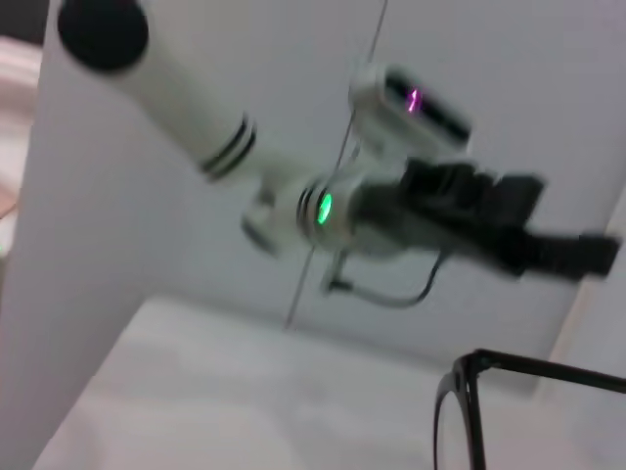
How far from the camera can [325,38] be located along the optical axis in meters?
0.632

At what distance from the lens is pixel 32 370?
0.719m

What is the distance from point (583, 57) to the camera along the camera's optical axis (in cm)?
65.8

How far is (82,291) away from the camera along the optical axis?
0.694 metres

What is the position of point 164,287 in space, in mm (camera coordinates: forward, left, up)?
(701, 183, -60)

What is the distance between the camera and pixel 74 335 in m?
0.711

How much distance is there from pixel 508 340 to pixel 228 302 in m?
0.355

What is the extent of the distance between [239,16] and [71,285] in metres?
0.357

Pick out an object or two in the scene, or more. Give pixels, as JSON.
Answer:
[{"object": "glasses", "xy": [470, 411]}]

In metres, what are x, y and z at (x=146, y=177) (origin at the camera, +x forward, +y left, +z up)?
(0.655, 0.191, 0.065)

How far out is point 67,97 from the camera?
2.042 ft

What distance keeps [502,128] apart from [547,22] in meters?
0.120

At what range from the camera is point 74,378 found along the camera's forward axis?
72.9cm

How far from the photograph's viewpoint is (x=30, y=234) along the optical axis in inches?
26.28

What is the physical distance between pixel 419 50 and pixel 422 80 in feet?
0.104
